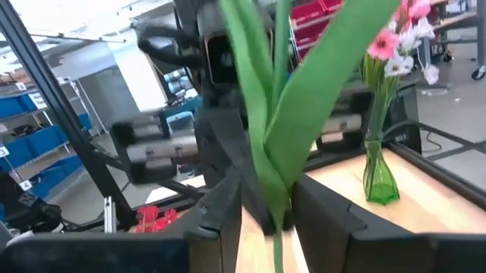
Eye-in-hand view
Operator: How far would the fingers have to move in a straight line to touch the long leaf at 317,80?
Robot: 5 cm in a straight line.
